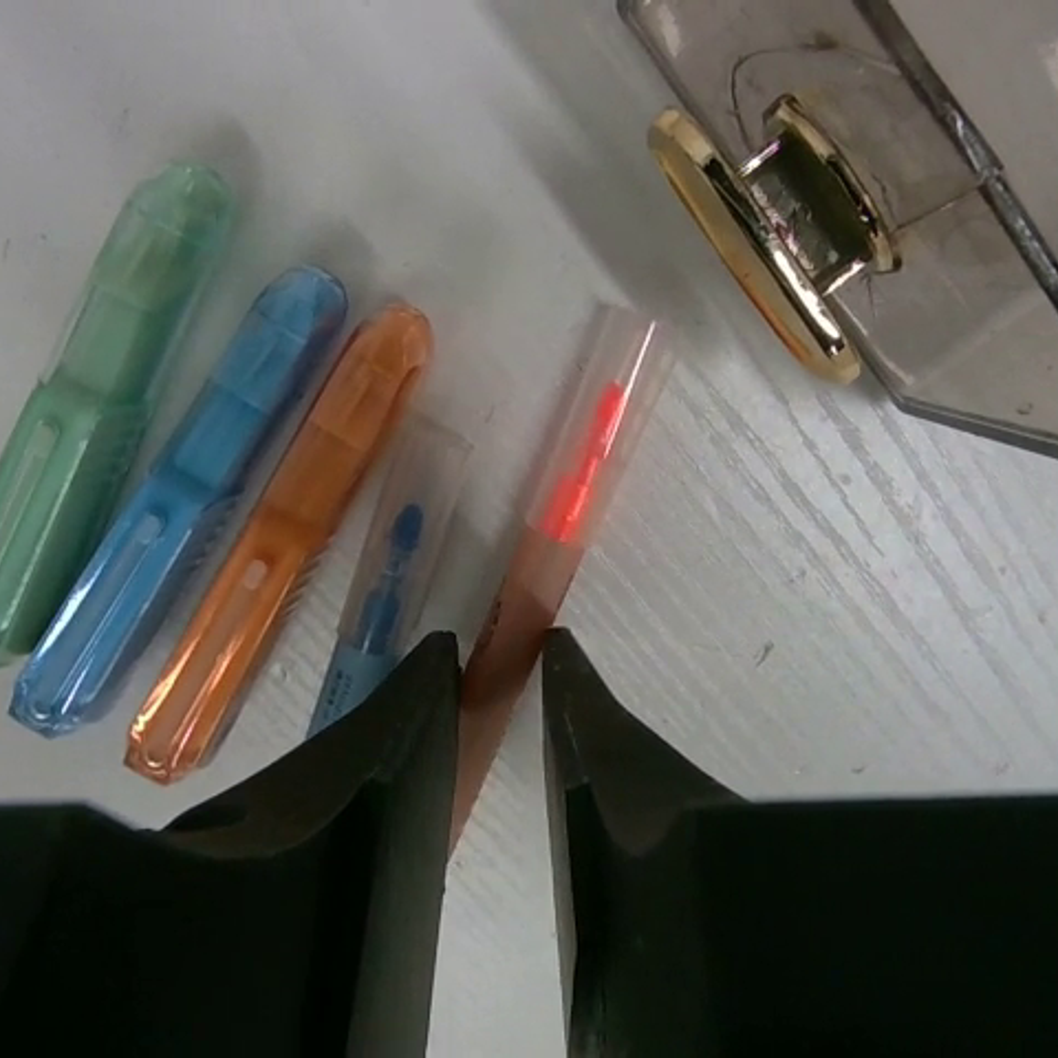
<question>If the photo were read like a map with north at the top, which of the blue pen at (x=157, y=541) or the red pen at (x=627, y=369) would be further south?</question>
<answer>the blue pen</answer>
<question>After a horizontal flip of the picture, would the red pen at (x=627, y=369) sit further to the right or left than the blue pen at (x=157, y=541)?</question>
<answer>left</answer>
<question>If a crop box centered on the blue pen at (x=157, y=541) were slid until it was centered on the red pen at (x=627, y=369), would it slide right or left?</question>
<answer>right</answer>
